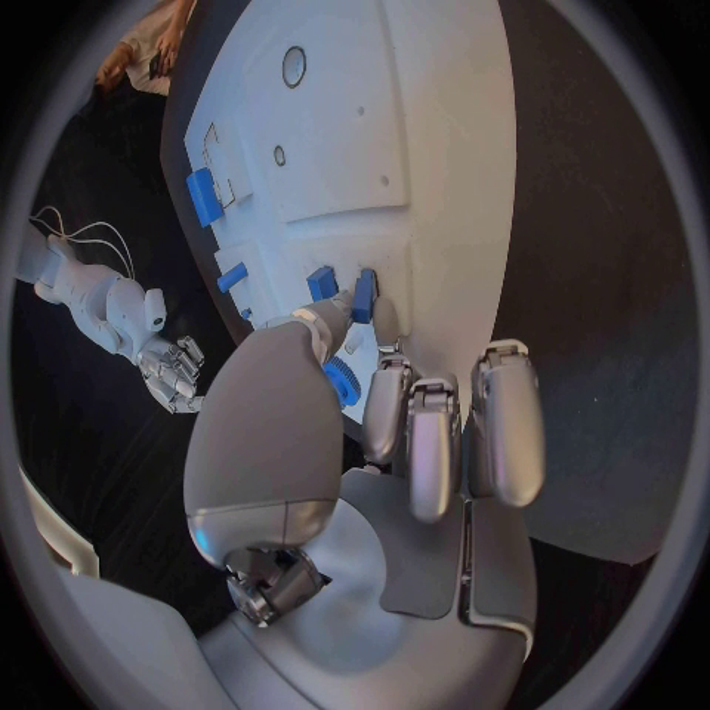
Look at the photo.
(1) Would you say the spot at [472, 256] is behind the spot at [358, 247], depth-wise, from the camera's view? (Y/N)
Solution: N.
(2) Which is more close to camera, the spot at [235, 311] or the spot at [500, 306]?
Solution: spot at [500, 306]
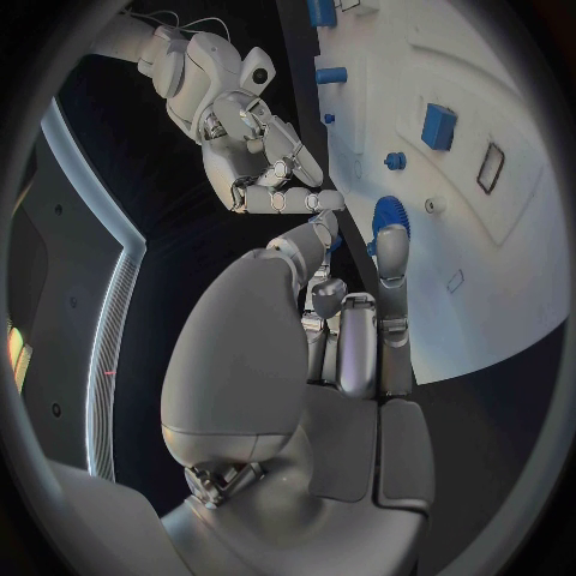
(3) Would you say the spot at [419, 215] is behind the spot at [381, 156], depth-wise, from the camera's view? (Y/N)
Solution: N.
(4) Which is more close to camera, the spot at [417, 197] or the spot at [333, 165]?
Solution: spot at [417, 197]
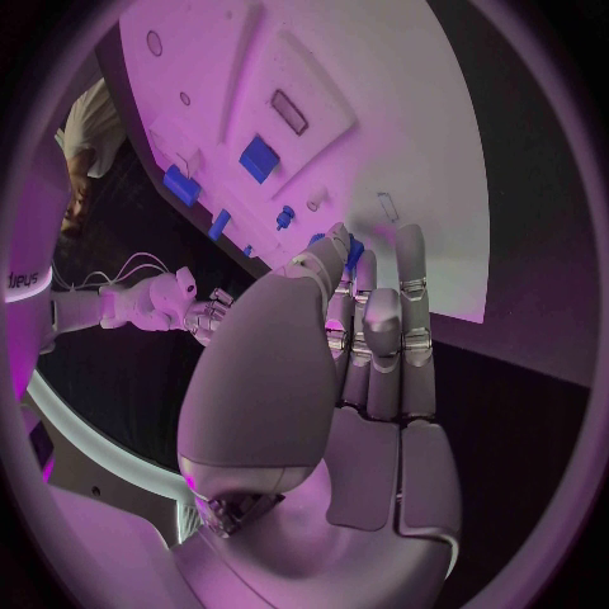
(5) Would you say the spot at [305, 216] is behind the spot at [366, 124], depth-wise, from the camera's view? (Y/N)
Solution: Y.
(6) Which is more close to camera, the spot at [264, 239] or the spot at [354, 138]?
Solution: spot at [354, 138]
